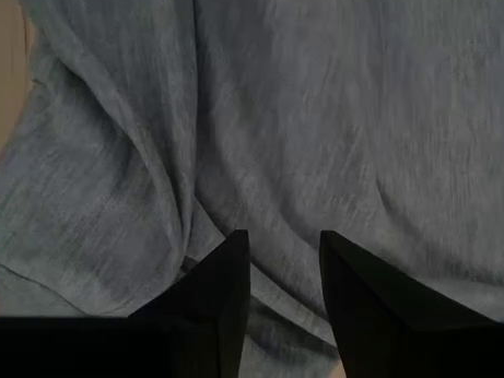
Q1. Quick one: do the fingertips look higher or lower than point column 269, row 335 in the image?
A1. The fingertips are higher in the image.

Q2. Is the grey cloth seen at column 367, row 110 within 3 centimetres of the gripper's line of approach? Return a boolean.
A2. False

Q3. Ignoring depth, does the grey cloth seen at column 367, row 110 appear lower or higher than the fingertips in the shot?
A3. The grey cloth seen at column 367, row 110 is higher in the shot.

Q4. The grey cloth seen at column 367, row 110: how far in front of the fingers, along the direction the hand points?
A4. Estimated 5.6 centimetres.

